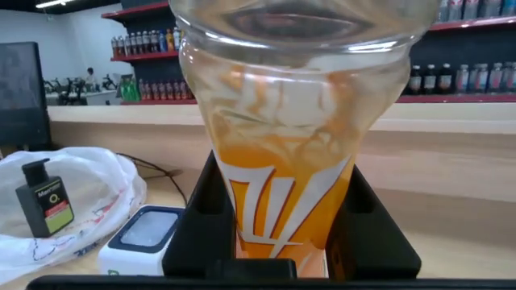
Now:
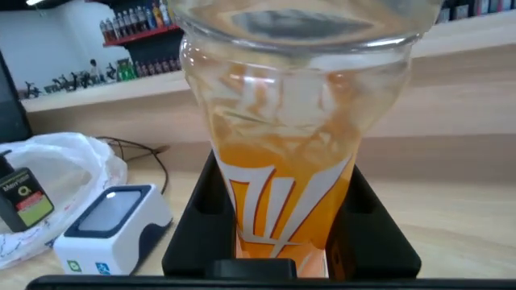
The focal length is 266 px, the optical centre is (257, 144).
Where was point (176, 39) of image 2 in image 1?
hidden
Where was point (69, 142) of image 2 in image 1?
[97, 157]
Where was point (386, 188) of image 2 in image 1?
hidden
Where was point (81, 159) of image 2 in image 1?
[105, 174]
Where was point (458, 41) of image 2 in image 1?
[453, 125]
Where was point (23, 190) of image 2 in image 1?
[53, 198]
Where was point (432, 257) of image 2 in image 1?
out of view
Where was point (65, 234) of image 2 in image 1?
[109, 246]
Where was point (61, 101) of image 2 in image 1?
[87, 116]
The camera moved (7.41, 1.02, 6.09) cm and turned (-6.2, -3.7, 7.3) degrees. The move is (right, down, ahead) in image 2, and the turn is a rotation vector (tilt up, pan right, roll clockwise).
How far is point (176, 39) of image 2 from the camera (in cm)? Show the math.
Match in image 1: hidden, so can't triangulate
Estimated depth: about 214.2 cm
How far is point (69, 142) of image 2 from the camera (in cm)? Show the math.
Match in image 1: (97, 157)
Lens distortion: small
With the camera's turn undone = (97, 157) rotated by (6.2, 3.7, -7.3) degrees = (121, 147)
Parallax in x = 121 - 69 = 52 px
Pixels from centre = 121 - 257 = -136 px
Depth = (focal length * move right - pixels from centre * move ahead) / parallax = (266 * 7.41 - (-136) * 6.09) / 52 = (1971.06 - (-828.24)) / 52 = 2799.3 / 52 = 53.8 cm
